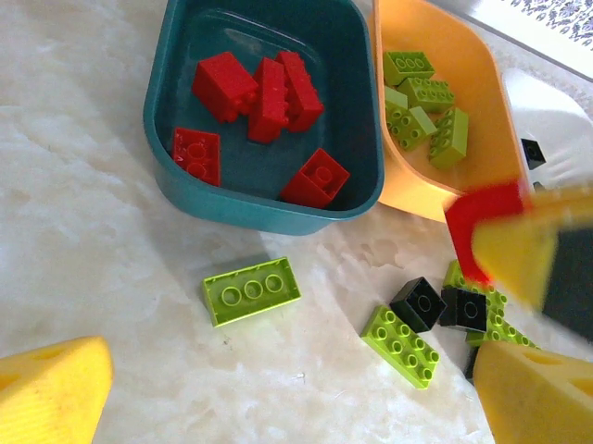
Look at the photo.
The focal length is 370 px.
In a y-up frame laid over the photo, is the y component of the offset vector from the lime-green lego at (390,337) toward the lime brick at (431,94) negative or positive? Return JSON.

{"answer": "positive"}

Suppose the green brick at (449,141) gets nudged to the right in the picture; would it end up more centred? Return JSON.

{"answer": "no"}

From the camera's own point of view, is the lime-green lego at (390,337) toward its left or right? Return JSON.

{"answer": "right"}

